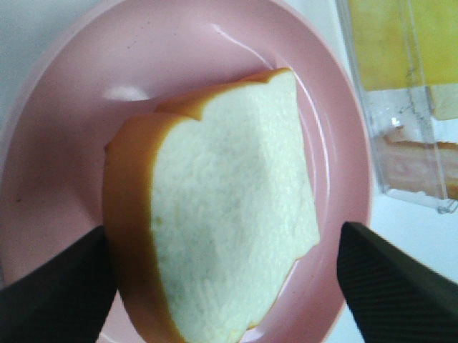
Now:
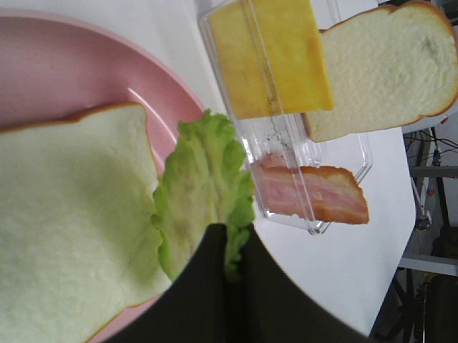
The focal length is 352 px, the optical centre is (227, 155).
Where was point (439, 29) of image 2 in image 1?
out of view
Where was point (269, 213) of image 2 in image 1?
[389, 189]
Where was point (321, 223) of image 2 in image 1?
[452, 201]
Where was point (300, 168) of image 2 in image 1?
[436, 144]
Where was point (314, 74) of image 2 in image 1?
out of view
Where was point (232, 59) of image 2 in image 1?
[370, 28]
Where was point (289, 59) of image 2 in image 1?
[441, 27]
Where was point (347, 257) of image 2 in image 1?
out of view
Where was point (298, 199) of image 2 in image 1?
[428, 175]
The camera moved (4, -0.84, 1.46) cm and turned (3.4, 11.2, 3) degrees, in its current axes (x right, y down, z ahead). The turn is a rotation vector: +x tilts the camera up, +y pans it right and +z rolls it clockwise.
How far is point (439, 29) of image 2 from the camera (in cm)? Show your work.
In image 1: out of view, so can't triangulate
Depth by eye ≈ 26.7 cm
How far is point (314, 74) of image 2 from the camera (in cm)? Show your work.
In image 1: out of view, so can't triangulate
Depth by eye ≈ 21.3 cm
